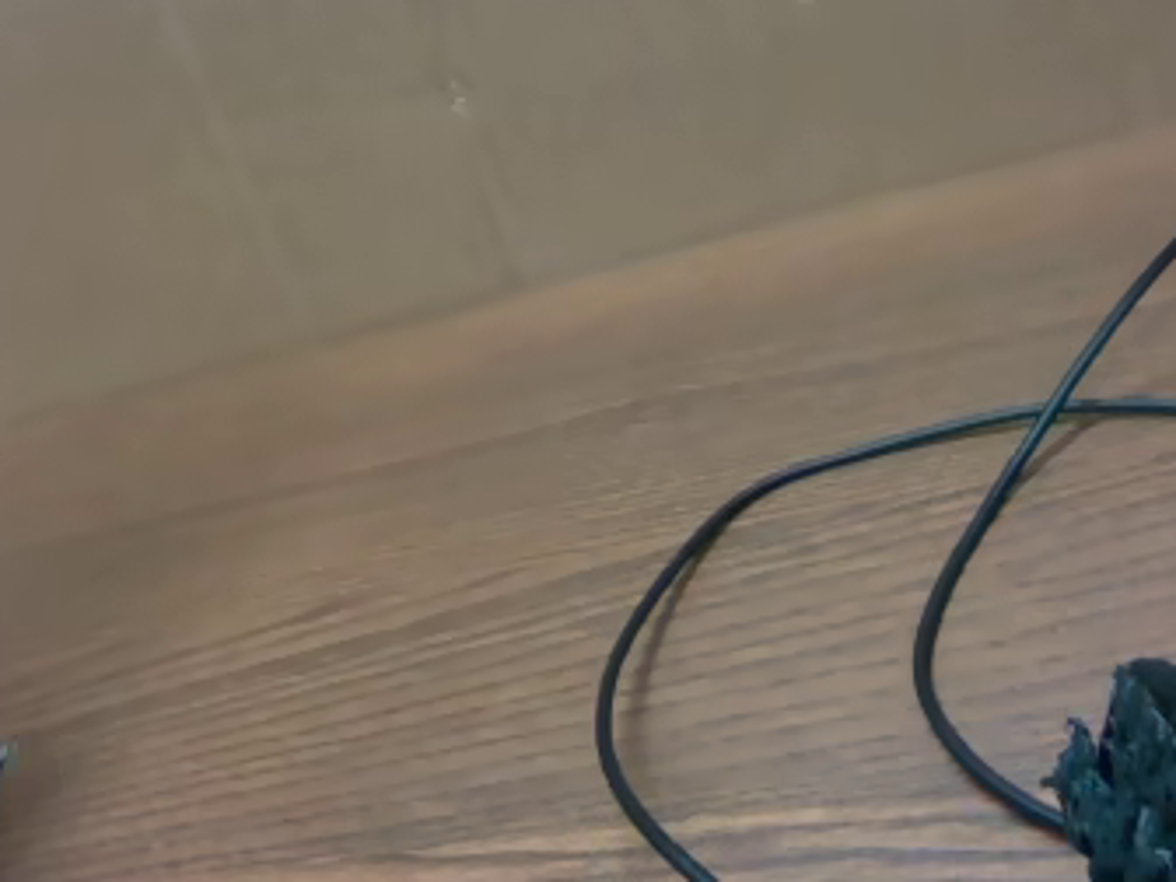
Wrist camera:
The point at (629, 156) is 0.058m above the work surface.
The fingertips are 0.191m off the work surface.
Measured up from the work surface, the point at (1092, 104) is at 0.018m.
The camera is 0.259m above the work surface.
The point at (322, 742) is 0.000m above the work surface.
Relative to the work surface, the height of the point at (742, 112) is 0.064m.
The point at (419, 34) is 0.156m above the work surface.
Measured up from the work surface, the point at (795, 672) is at 0.000m.
